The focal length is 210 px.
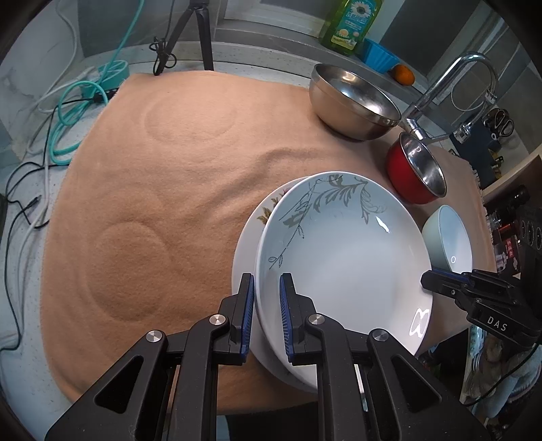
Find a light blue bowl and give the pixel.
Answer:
(450, 237)

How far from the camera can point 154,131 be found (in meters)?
0.196

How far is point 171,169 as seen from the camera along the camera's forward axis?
18.4 centimetres

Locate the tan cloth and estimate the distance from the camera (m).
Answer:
(162, 176), 0.179 m

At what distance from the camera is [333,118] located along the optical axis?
231mm

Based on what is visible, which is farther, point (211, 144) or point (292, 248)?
point (211, 144)

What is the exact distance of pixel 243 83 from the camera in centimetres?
26.8

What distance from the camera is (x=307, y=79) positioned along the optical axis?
1.283ft

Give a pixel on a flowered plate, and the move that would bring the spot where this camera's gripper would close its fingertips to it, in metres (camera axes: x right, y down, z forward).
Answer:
(247, 244), offset (-0.014, -0.021, 0.016)

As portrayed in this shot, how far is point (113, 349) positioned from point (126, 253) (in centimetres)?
8.6

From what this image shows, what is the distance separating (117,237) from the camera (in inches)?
5.87

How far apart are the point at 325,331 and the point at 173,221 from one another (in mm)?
149

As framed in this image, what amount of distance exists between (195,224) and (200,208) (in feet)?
0.049

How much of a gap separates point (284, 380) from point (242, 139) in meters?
0.230

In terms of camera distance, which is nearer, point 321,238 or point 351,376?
point 351,376

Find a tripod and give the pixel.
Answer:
[200,30]

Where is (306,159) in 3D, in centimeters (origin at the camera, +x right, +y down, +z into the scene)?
(4.5, -7.5, 22.7)

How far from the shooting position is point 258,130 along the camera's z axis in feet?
0.753

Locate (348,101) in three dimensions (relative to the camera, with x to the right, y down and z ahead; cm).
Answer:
(9.3, -14.1, 19.5)

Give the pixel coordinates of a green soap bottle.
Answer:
[352, 24]

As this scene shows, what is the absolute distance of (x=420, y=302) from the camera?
148 mm

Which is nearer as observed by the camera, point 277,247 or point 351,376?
point 351,376

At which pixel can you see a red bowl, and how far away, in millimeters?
(413, 169), 201 millimeters
